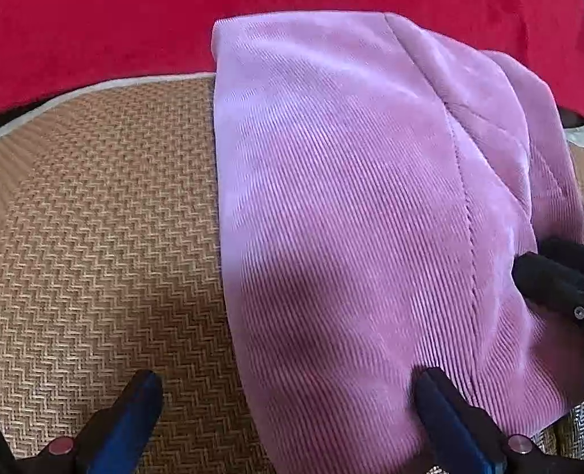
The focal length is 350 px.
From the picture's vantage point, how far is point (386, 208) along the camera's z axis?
0.13m

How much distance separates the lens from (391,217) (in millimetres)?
126

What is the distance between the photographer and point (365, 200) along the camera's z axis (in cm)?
12.9

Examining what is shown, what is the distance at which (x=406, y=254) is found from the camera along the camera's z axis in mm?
121

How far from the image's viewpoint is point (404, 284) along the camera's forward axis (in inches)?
4.63
